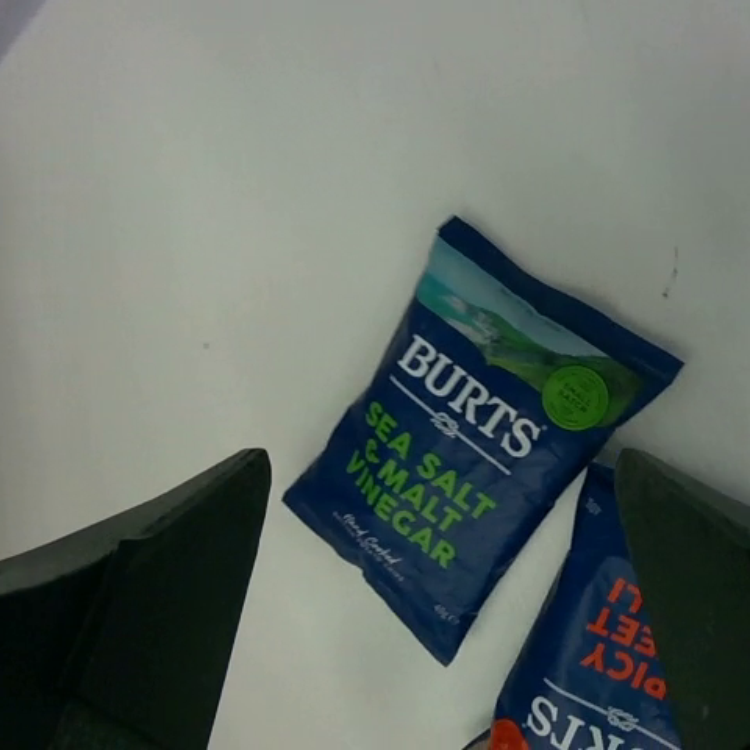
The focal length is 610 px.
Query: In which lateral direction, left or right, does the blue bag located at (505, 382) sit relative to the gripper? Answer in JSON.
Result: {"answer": "right"}
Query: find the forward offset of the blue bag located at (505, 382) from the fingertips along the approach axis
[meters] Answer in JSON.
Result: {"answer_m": 0.108}
